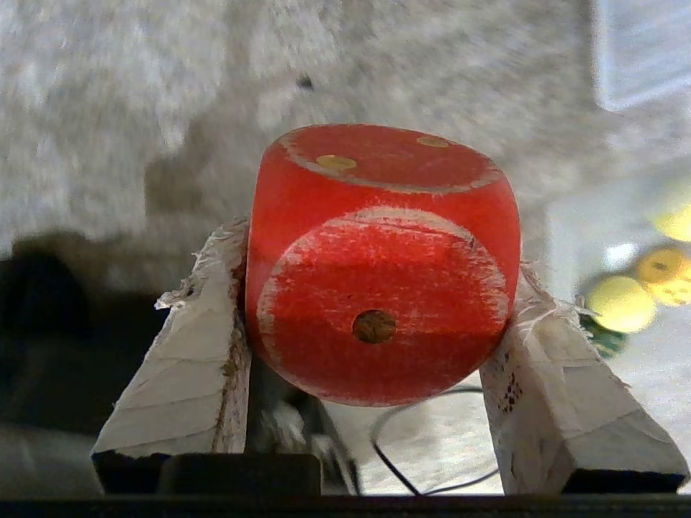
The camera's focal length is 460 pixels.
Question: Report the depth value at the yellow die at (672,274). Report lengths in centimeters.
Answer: about 52.6 cm

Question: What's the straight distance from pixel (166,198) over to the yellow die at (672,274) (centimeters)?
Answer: about 55.2 cm

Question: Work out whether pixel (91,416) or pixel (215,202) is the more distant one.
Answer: pixel (215,202)

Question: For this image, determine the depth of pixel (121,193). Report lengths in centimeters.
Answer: about 44.8 cm

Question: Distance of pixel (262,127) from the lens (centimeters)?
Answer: about 42.4 cm

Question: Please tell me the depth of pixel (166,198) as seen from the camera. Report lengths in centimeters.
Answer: about 45.7 cm

